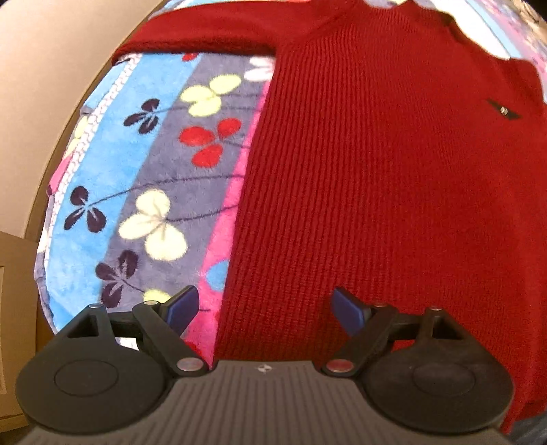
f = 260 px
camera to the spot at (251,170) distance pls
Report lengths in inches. 8.2
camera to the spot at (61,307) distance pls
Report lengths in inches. 8.2
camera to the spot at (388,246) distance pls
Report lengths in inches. 7.3
